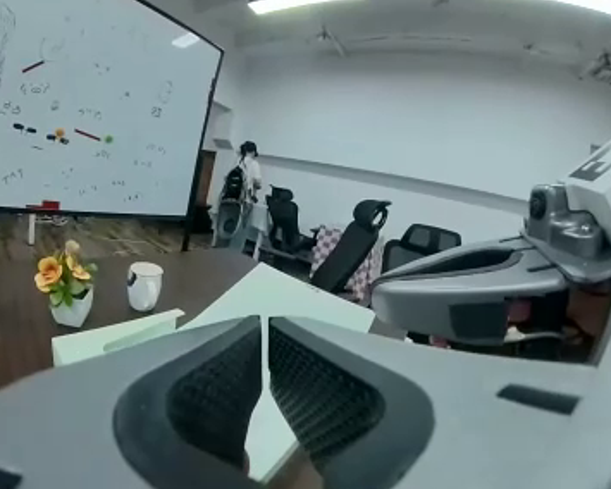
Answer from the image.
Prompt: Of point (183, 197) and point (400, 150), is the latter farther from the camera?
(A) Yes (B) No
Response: (A)

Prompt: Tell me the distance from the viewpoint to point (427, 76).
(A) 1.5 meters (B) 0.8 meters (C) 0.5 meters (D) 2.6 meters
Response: (D)

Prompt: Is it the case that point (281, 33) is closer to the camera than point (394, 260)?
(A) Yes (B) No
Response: (B)

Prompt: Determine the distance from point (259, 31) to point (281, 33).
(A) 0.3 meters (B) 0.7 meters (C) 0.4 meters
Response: (C)

